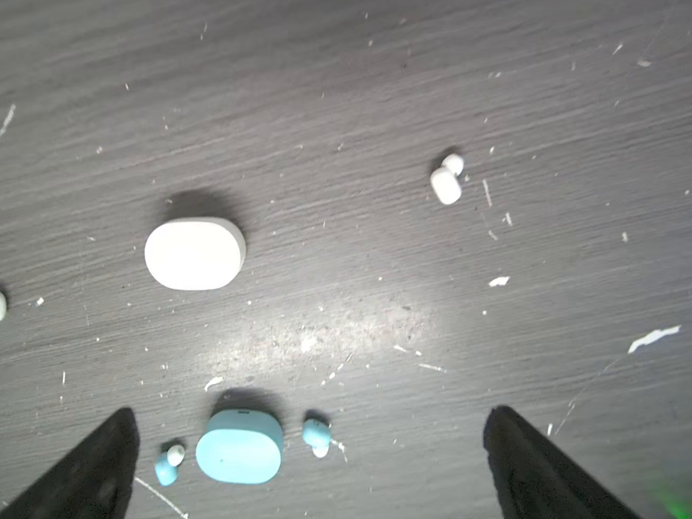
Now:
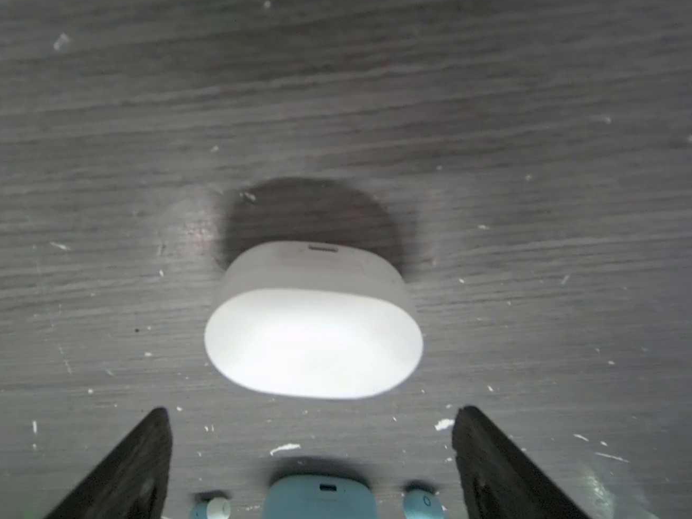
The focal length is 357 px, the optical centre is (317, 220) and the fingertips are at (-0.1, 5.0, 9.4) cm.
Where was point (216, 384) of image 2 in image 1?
[166, 324]
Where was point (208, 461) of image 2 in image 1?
[167, 402]
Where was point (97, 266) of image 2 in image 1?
[106, 248]
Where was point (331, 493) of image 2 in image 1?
[245, 414]
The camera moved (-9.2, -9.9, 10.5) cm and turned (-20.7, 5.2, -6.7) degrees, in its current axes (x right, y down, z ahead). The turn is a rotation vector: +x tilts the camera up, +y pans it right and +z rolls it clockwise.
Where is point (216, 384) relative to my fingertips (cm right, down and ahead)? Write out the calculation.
In image 1: (166, 324)
Lens distortion: small
Corrected for the turn = (166, 324) rotated by (20.7, -5.2, 6.7) degrees = (127, 174)
Disparity in y = 174 - 384 = -210 px
Pixels from centre = 174 - 220 = -46 px
Depth = (focal length × move down - pixels from centre × move ahead) / disparity = (357 × (-9.9) - (-46) × 10.5) / (-210) = (-3534.3 - (-483)) / (-210) = -3051.3 / (-210) = 14.5 cm
Right of the camera ≈ -4.1 cm
Down from the camera ≈ 6.2 cm
Offset = (right, down, depth) - fingertips = (-4.1, 6.2, 14.5) - (-0.1, 5.0, 9.4) = (-4.0, 1.2, 5.1) cm
Between the fingers? no
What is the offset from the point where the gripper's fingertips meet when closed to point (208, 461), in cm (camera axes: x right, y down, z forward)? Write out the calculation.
In image 1: (167, 402)
Lens distortion: small
Corrected for the turn = (167, 402) rotated by (20.7, -5.2, 6.7) degrees = (132, 245)
Disparity in y = 245 - 461 = -216 px
Pixels from centre = 245 - 220 = 25 px
Depth = (focal length × move down - pixels from centre × move ahead) / disparity = (357 × (-9.9) - 25 × 10.5) / (-216) = (-3534.3 - 262.5) / (-216) = -3796.8 / (-216) = 17.6 cm
Right of the camera ≈ -5.3 cm
Down from the camera ≈ 11.1 cm
Offset = (right, down, depth) - fingertips = (-5.3, 11.1, 17.6) - (-0.1, 5.0, 9.4) = (-5.2, 6.1, 8.2) cm
Between the fingers? no
